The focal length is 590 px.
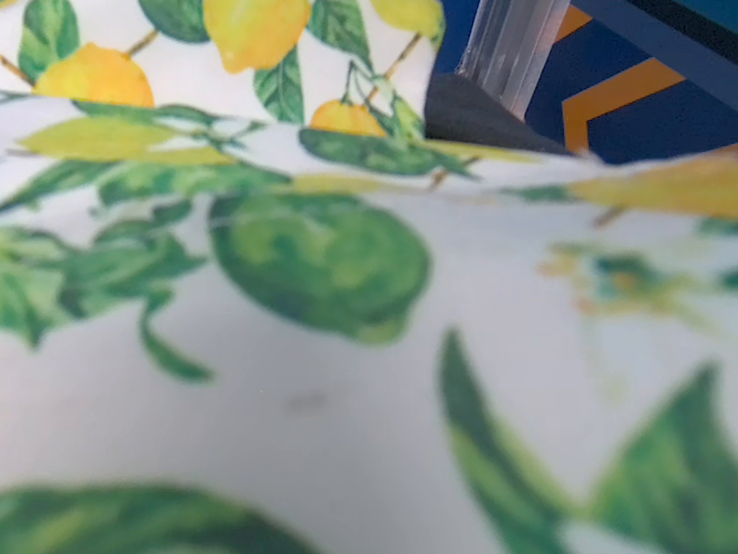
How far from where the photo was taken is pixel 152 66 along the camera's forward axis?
0.313ft

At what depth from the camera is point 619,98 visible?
42.0 centimetres

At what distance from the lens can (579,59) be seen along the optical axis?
0.45 meters

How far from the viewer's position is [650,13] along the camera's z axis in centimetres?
39.9

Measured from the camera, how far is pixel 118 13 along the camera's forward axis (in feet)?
0.31

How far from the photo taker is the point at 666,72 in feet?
1.28

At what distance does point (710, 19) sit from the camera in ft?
1.21
